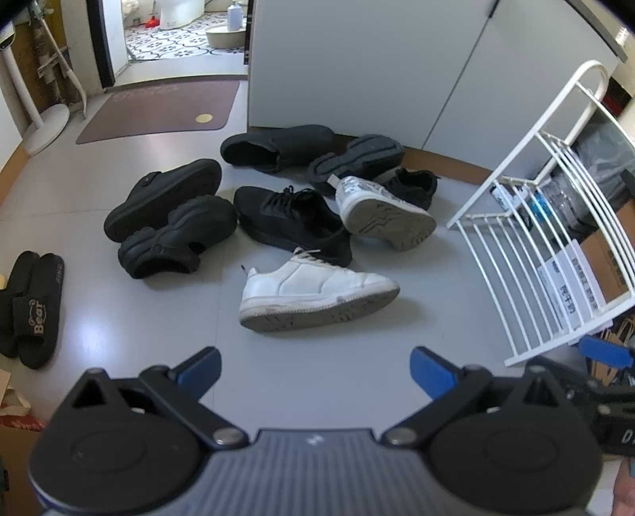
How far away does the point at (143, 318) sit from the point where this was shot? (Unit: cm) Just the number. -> 50.8
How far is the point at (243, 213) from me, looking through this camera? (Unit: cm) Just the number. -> 60.4
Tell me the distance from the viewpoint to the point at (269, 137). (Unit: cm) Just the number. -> 63.8
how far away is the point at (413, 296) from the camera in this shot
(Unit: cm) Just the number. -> 63.2
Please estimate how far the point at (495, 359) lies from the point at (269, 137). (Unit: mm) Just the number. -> 767
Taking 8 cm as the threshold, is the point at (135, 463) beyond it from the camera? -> no
